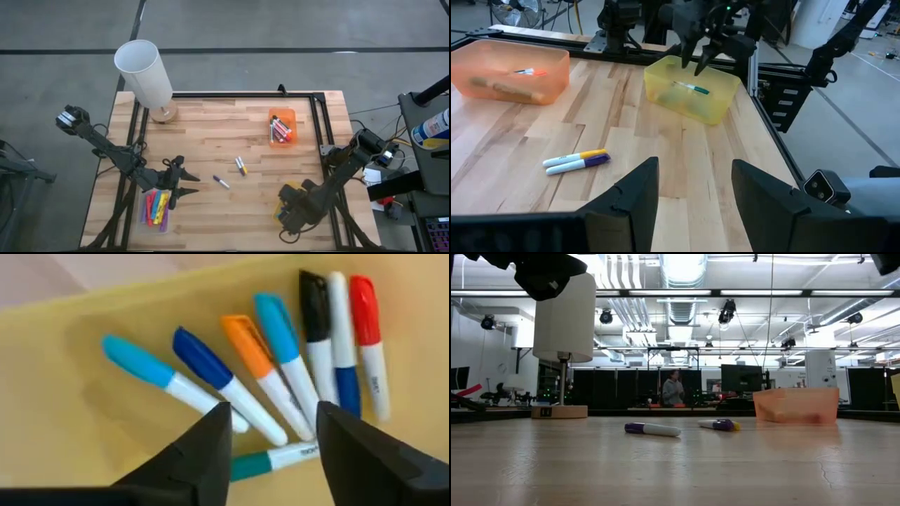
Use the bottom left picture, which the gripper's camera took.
How much left-right adjustment before the fingers are lined up with the yellow bin at x=23, y=416 (meters)?
Approximately 0.13 meters to the left.
How far must the end effector move forward until its tips are level with the yellow bin at x=23, y=416 (meters)?
About 0.06 meters.
